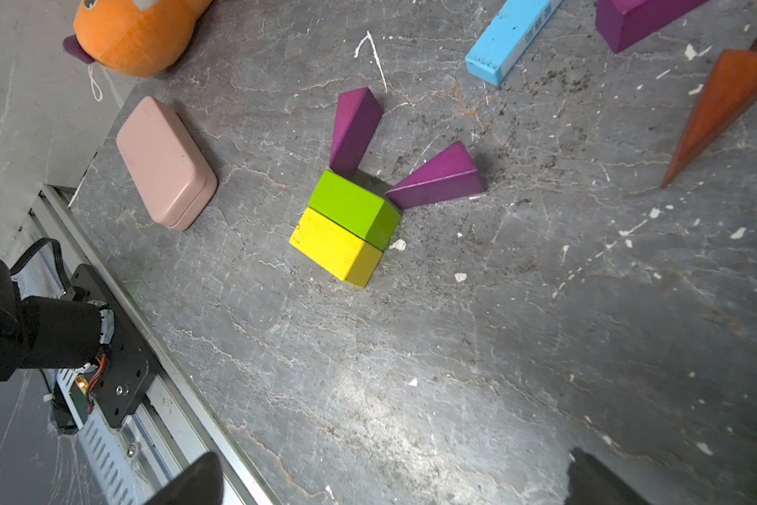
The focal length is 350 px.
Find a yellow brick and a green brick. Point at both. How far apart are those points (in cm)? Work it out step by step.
Yellow brick: pixel (349, 258), depth ≈ 23.6 cm
Green brick: pixel (359, 210), depth ≈ 24.1 cm
Offset across the image ≈ 3.1 cm
Depth offset = 24.1 − 23.6 = 0.5 cm
Total distance = √(offset across the image² + depth offset²) = √(3.1² + 0.5²) = 3.1 cm
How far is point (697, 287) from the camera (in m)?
0.18
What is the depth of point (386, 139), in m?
0.28
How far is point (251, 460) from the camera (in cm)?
26.8
